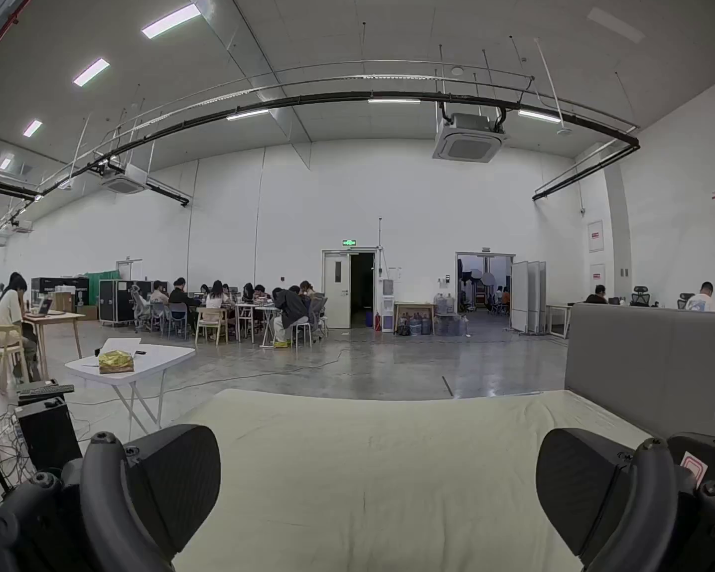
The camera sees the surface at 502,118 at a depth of 323.0 cm.
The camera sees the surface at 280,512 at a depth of 55.7 cm.
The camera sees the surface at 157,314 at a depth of 539.0 cm.
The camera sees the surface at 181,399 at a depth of 228.6 cm.
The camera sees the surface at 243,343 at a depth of 527.0 cm.
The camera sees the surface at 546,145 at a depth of 627.6 cm.
